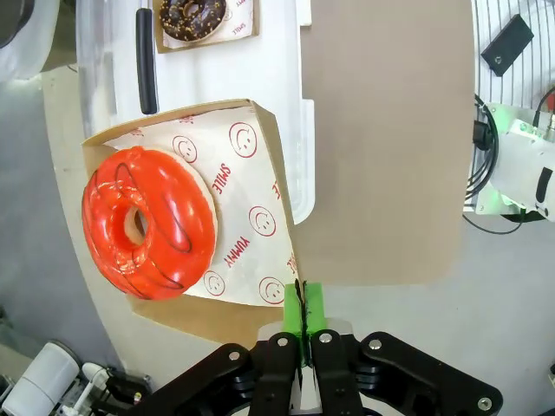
how far away is the cardboard tray at pixel column 200, row 316 from the camera in this shot
I need it in centimeters.
Answer: about 20.1 centimeters
Is distance camera to the red donut at pixel column 148, row 222 smaller than 20 centimeters? Return a boolean.
Answer: true
Please identify which of pixel column 78, row 107 and pixel column 124, row 195 is nearest the camera.
Answer: pixel column 124, row 195
Measure the straight-line distance from the cardboard tray at pixel column 200, row 316 to the red donut at pixel column 148, row 222. I need it in centimeters.
Answer: about 8.3 centimeters
Okay, pixel column 332, row 48 versus pixel column 162, row 152: which one's closer to the camera?
Answer: pixel column 162, row 152
Say the depth of pixel column 226, row 201. I need it in centimeters.
Answer: about 16.1 centimeters
